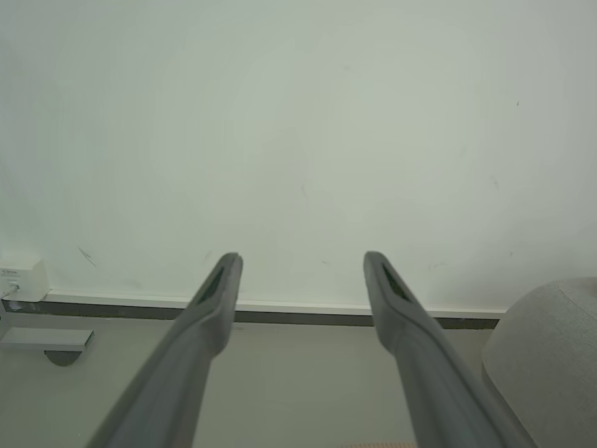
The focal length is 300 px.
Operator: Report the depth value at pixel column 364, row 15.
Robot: About 51.8 centimetres
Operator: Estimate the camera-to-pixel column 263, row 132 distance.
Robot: About 58.5 centimetres
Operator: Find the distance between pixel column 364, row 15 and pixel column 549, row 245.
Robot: About 71.6 centimetres
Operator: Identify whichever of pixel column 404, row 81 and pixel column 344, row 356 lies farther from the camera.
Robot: Pixel column 344, row 356
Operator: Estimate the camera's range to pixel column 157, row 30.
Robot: About 49.9 centimetres
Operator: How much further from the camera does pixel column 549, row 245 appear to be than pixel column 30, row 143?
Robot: About 21.5 centimetres
